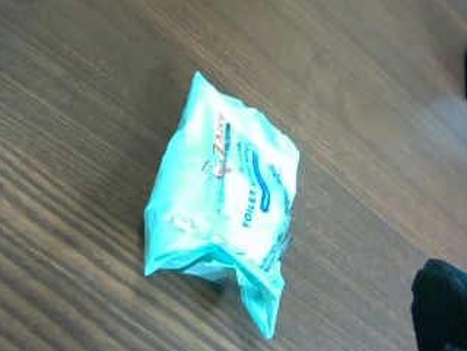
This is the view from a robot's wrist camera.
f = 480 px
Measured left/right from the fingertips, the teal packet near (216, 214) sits 2.2 centimeters right.
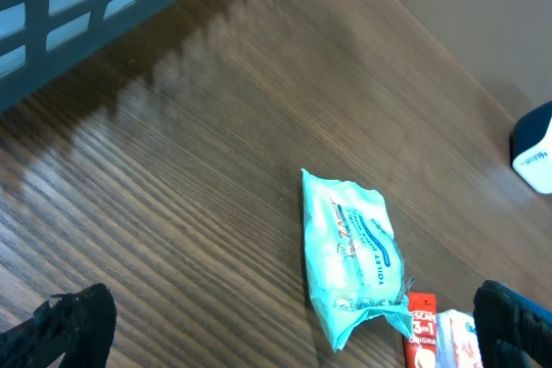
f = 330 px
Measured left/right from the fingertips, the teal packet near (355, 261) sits 3.4 centimeters right.
